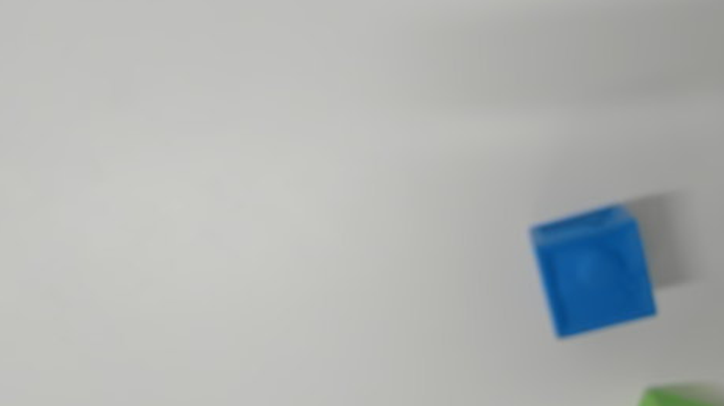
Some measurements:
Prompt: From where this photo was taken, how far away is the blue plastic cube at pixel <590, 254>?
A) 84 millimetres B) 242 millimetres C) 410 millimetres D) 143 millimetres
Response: C) 410 millimetres

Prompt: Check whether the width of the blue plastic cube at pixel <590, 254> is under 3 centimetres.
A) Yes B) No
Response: B) No

